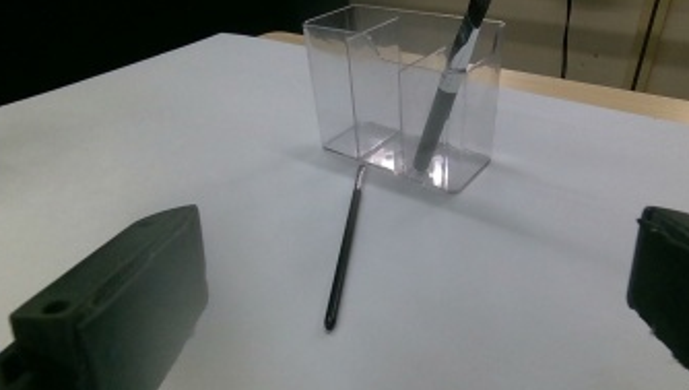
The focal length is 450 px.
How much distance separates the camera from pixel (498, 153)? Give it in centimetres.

Roughly 33.5 cm from the viewpoint.

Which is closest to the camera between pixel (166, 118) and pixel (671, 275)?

Pixel (671, 275) is in front.

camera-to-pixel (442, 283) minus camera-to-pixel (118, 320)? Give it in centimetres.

17.2 cm more distance.

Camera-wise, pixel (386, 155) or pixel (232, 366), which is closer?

Pixel (232, 366) is in front.

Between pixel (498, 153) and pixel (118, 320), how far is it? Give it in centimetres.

Estimated: 31.3 cm.

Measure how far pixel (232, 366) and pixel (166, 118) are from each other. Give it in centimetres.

Close to 30.8 cm.

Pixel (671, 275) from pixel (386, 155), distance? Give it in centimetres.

25.2 cm or so.

